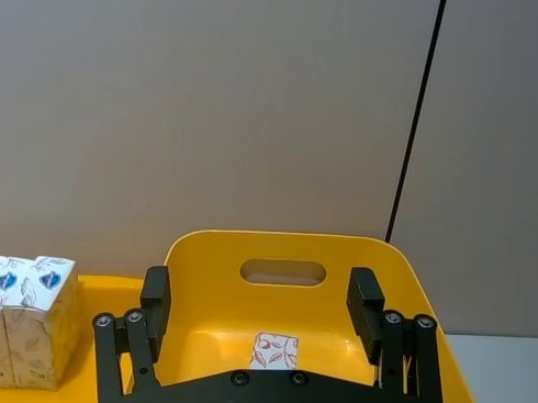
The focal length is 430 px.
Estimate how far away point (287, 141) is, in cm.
34.5
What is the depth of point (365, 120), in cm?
33.2
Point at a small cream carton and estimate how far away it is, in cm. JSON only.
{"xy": [42, 314], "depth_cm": 32.5}
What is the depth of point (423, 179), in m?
0.36
